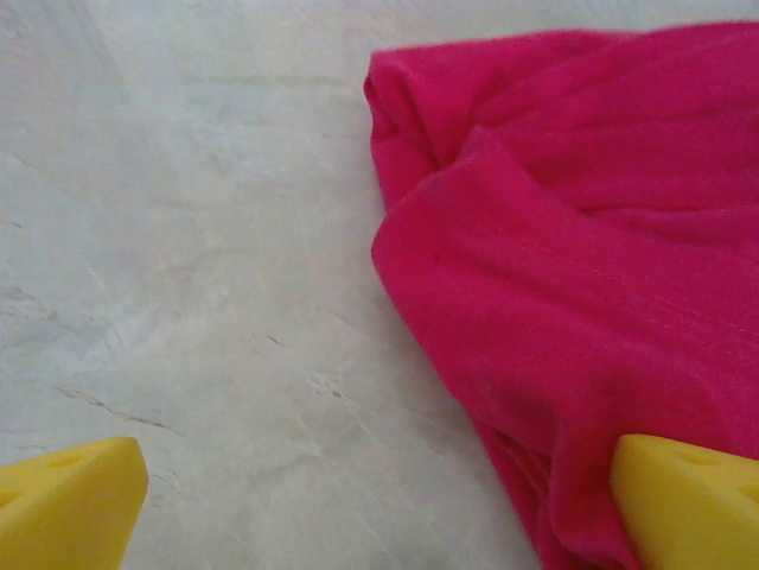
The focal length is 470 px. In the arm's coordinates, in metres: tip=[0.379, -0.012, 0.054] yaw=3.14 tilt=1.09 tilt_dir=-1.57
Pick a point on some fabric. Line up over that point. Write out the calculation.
Fabric: at (565, 252)
Spot straight below the gripper: (377, 501)
Gap right in the image ≈ 0.049 m
Gap up in the image ≈ 0.049 m
Image right, in the arm's axes = (cos(yaw), sin(yaw)) = (cos(3.14), sin(3.14)) = (-1.000, 0.002)
Image up, in the arm's axes = (-sin(yaw), cos(yaw)) = (-0.002, -1.000)
Move = gap right × image right + gap up × image up = 0.049 × (-1.000, 0.002) + 0.049 × (-0.002, -1.000) = (-0.049, -0.049) m
Goal = tip + move = (0.379, -0.012) + (-0.049, -0.049) = (0.330, -0.061) m
Distance to move = √((-0.049)² + (-0.049)²) = 0.069 m
Already lined up (within 0.02 m)? 0.069 ≥ 0.02, so no
